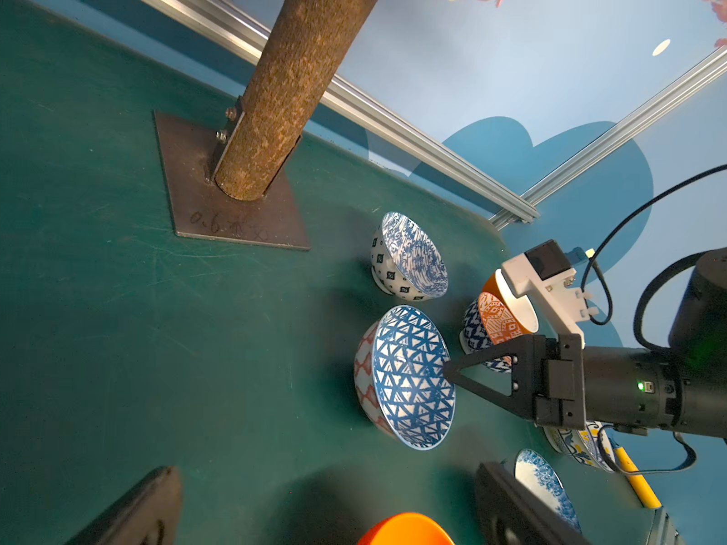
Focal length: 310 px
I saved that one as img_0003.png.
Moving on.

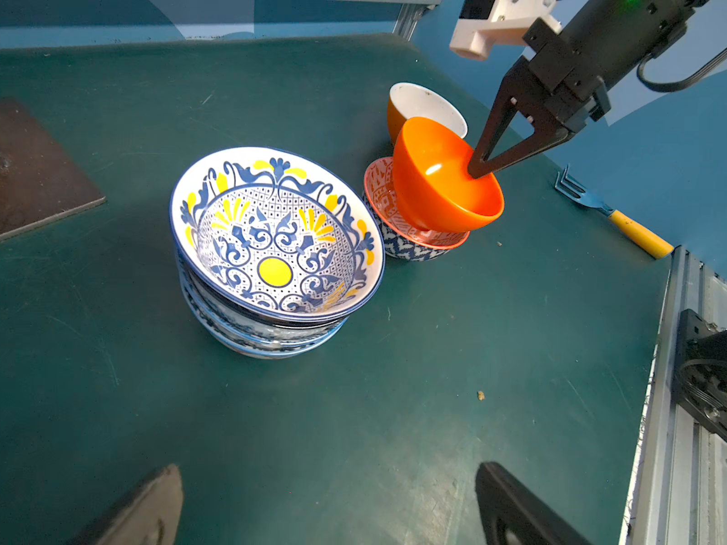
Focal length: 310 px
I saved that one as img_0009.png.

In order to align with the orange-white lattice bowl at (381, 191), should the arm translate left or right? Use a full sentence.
To grasp the orange-white lattice bowl at (381, 191), the jaws have to slide right.

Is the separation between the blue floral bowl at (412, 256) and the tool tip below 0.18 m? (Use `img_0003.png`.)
nope

